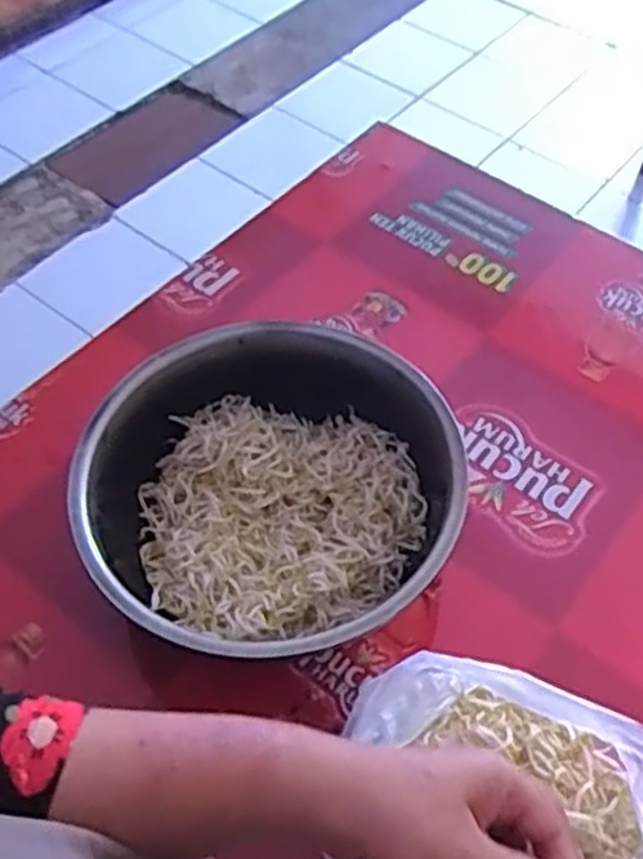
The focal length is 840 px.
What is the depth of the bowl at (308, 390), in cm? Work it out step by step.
Edge pixels: (66, 489), (468, 489)
True size ~ 32.8 cm
Size in the image = 468 - 66 = 402 px
Distance = focal length * true size / size in the image = 840 * 32.8 / 402 = 68.5 cm
